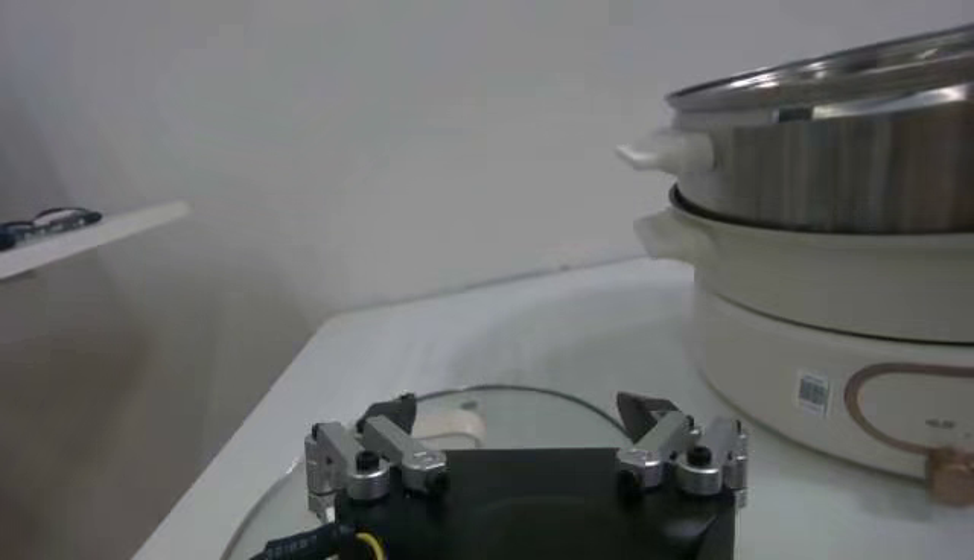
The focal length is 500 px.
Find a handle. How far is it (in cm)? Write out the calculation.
Pixel: (674, 239)
Edges: (662, 258), (684, 219)
Apparent size = sqrt((684 - 662)**2 + (258 - 219)**2) = 45 px
Actual size ~ 3.0 cm
Distance from the camera = focal length * actual size / apparent size = 500 * 3.0 / 45 = 33.3 cm
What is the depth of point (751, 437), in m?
0.334
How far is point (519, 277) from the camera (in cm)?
71.8
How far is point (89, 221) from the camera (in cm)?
53.4
